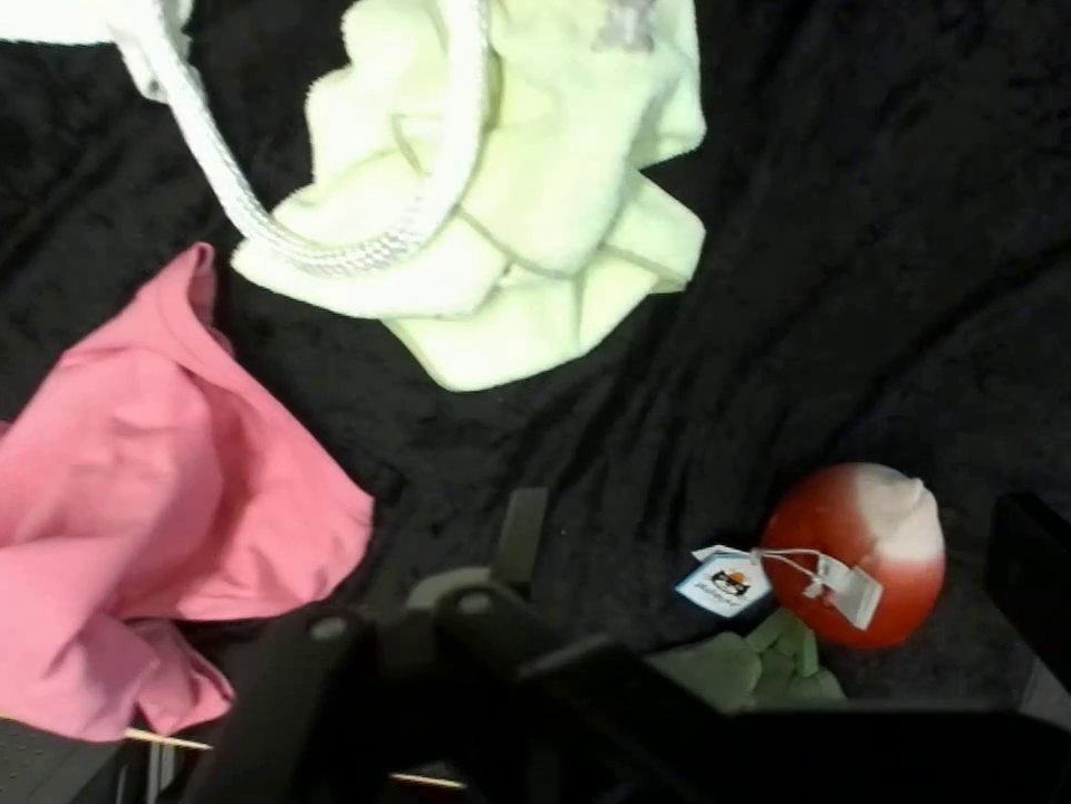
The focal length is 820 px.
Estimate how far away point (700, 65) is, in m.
0.347
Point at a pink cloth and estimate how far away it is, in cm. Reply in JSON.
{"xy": [126, 515], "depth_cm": 32.4}
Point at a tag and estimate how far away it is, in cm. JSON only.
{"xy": [726, 584], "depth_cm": 40.6}
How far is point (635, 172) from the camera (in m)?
0.327
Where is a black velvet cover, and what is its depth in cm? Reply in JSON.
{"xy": [934, 182], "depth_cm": 35.9}
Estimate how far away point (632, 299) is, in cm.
35.9
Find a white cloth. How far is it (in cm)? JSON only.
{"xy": [567, 238], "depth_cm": 31.1}
